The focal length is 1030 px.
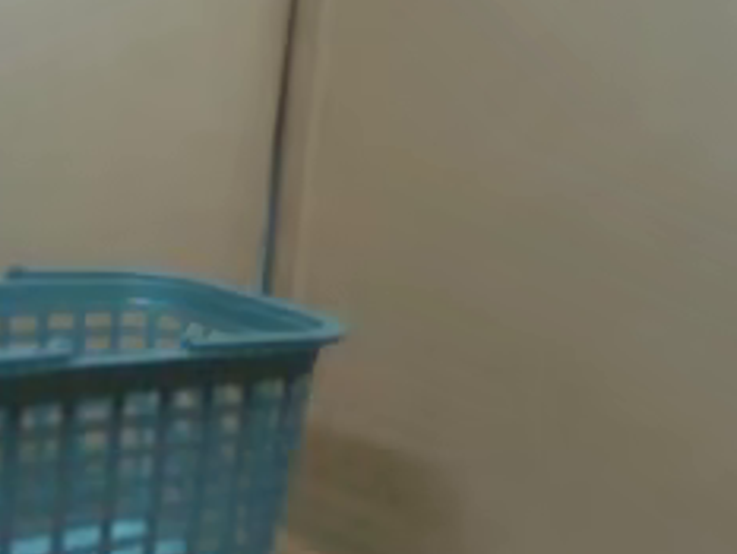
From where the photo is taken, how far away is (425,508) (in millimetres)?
967

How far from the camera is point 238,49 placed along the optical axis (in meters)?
1.074

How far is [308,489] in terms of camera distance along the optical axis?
43.34 inches

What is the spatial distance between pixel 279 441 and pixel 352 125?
0.378m

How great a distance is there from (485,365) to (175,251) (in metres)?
0.367

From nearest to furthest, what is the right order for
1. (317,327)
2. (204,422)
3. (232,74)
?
1. (204,422)
2. (317,327)
3. (232,74)

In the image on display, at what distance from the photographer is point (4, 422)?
2.057 ft

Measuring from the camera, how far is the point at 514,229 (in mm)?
882

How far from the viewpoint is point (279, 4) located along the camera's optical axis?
3.594 ft

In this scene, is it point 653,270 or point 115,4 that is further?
point 115,4

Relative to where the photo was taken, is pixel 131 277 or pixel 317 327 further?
pixel 131 277

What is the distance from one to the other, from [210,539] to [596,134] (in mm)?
434

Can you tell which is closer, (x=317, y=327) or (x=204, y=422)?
(x=204, y=422)

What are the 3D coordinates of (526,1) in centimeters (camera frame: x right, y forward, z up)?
(13.3, 87.1, 23.2)

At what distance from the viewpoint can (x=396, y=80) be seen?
991 millimetres

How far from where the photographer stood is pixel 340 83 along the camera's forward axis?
1052mm

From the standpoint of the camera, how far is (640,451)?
0.790m

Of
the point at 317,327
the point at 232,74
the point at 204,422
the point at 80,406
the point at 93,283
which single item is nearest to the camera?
the point at 80,406

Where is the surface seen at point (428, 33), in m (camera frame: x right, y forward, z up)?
(0.056, 0.956, 0.225)

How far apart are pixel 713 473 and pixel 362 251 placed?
421 millimetres

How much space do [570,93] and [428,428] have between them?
1.100 ft

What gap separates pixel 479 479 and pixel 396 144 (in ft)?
1.069

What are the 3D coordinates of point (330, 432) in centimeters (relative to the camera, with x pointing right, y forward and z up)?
(-3.9, 107.2, -16.2)
